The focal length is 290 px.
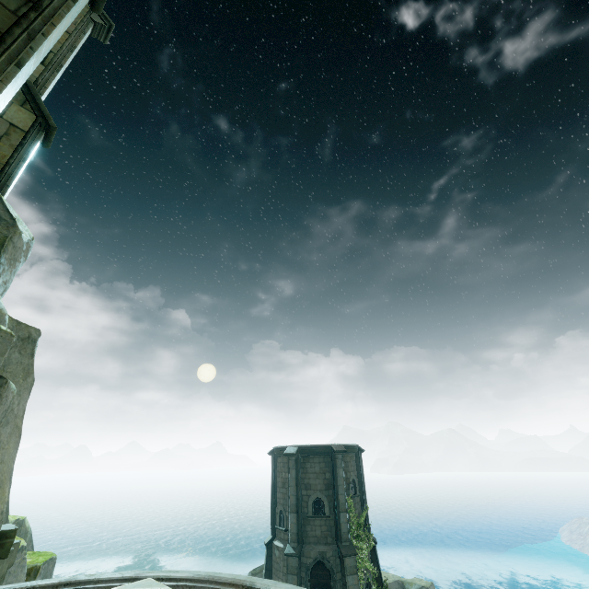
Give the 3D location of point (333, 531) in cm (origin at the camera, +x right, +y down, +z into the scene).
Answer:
(251, 1519, 1888)

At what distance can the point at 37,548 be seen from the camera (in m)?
78.8

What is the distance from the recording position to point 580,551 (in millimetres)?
46688

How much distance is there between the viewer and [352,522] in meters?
19.3

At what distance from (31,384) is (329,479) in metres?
18.9

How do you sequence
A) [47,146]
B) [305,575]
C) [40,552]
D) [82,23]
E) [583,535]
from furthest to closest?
1. [583,535]
2. [305,575]
3. [82,23]
4. [40,552]
5. [47,146]

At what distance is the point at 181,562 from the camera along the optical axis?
75938 millimetres

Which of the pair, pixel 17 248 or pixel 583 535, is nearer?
pixel 17 248

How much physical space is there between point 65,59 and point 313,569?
2707 cm

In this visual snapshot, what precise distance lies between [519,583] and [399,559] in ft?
72.3

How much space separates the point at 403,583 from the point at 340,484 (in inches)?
476

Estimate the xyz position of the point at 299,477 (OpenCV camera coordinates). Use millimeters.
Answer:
(349, 12581, 20281)

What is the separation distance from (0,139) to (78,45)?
17.9ft

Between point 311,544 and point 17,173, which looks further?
point 311,544

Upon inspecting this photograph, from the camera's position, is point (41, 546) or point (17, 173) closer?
point (17, 173)

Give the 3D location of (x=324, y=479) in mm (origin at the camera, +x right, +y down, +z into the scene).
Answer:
(2052, 12722, 20203)

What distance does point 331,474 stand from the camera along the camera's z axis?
20.3m

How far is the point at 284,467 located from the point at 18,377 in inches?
748

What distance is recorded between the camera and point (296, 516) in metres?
19.2

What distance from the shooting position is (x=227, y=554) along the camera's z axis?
78.5m

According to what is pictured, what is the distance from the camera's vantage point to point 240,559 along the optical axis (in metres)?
76.4

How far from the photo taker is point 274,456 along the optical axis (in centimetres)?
2306

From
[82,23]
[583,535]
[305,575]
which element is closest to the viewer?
[82,23]
